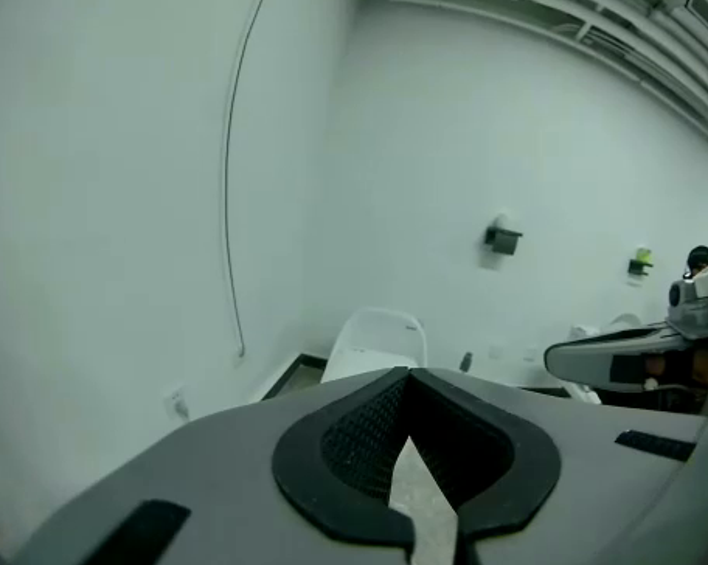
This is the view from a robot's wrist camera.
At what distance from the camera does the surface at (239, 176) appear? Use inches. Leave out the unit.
28.9
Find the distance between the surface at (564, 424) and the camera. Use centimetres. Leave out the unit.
4.8
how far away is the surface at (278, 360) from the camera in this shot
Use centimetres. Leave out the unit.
132.7
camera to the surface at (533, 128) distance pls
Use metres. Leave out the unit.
0.932
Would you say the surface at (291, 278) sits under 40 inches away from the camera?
nope
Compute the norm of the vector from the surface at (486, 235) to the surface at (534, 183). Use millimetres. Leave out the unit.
436
